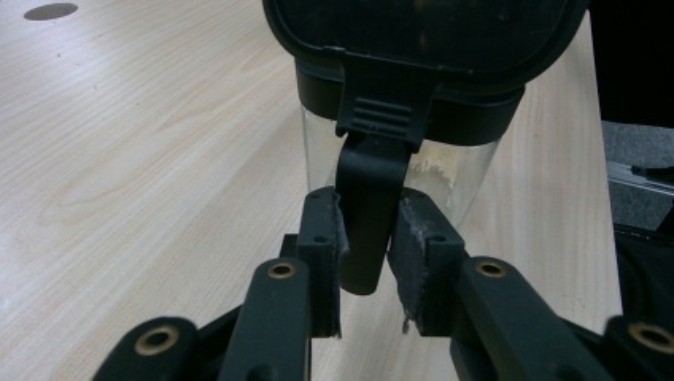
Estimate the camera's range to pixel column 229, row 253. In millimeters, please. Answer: Roughly 161 mm
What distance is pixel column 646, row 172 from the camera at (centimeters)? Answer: Roughly 107.4 cm
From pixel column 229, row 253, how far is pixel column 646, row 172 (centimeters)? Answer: Roughly 137.1 cm
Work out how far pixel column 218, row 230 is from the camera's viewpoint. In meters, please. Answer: Roughly 0.169 m
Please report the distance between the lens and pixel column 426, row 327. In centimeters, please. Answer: Roughly 7.5 cm
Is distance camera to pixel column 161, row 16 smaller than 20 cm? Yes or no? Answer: No
